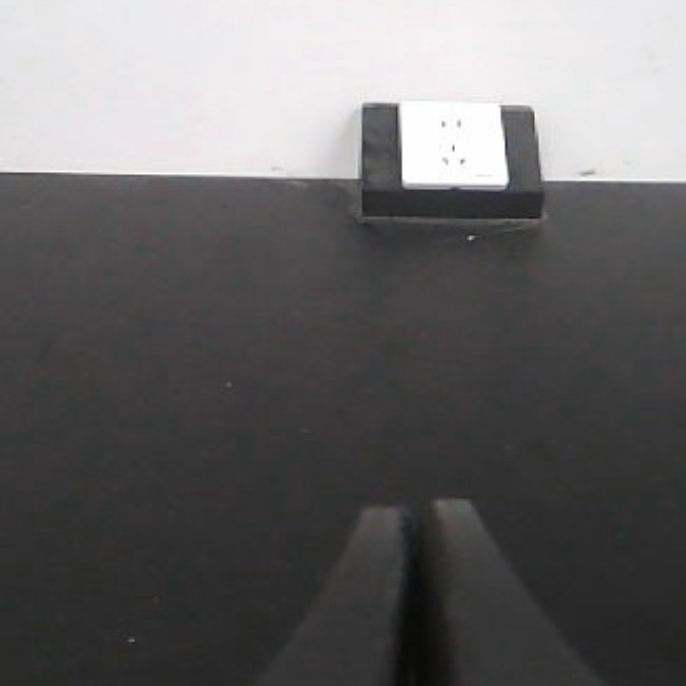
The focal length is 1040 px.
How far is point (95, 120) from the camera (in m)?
0.866
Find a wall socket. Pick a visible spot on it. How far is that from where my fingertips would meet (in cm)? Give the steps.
Where the fingertips would meet: pixel (416, 572), depth ~ 12.0 cm
Wall socket: pixel (453, 148), depth ~ 83.8 cm
Forward = object depth - fingertip depth = 83.8 - 12.0 = 71.8 cm
Right of the fingertips ~ 3.1 cm
Down from the fingertips ~ -16.4 cm
Straight-line distance = sqrt(forward**2 + right**2 + down**2) = sqrt(71.8**2 + 3.1**2 + (-16.4)**2) = 73.7 cm
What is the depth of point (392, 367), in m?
0.623
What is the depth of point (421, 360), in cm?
63.0
